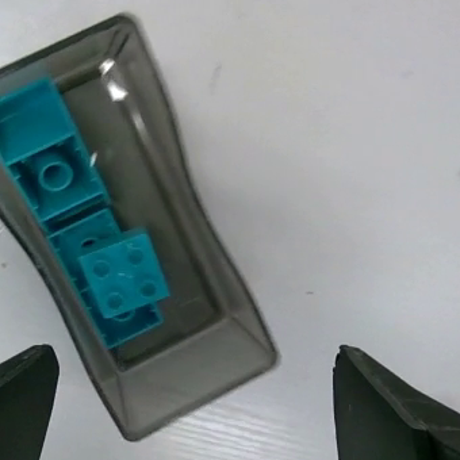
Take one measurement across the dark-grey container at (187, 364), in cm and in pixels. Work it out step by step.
Actual size ≈ 15.8 cm
Edges: (30, 55), (190, 410)
Size in pixels = sqrt((190 - 30)^2 + (410 - 55)^2) = 389 px
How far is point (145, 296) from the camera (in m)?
0.239
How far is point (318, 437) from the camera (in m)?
0.344
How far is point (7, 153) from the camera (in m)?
0.206
